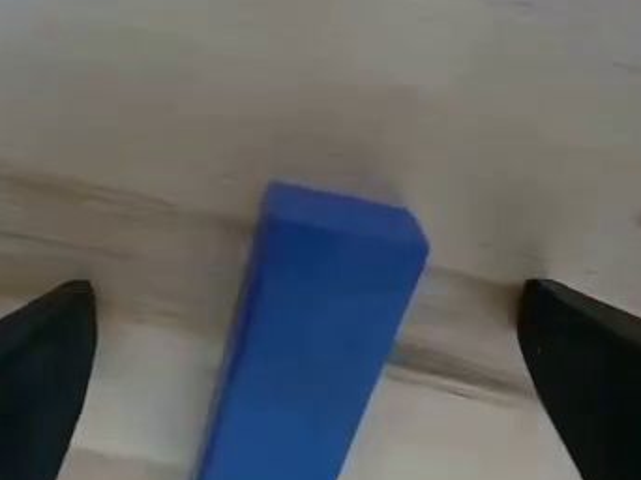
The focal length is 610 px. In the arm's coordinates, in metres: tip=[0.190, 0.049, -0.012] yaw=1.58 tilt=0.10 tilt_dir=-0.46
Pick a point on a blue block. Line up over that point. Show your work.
Blue block: at (312, 366)
Where the gripper would land: (323, 311)
Error right in the image ~ -0.002 m
Error up in the image ~ -0.002 m
Image right, in the arm's axes = (cos(yaw), sin(yaw)) = (cos(1.58), sin(1.58)) = (-0.009, 1.000)
Image up, in the arm's axes = (-sin(yaw), cos(yaw)) = (-1.000, -0.009)
Move = error right * image right + error up * image up = -0.002 * (-0.009, 1.000) + (-0.002) * (-1.000, -0.009) = (0.002, -0.002) m
New position = tip + move = (0.190, 0.049) + (0.002, -0.002) = (0.192, 0.047) m
Length of the move = sqrt(0.002**2 + (-0.002)**2) = 0.003 m
Lined up to begin with (within 0.02 m)? 0.003 < 0.02, so yes
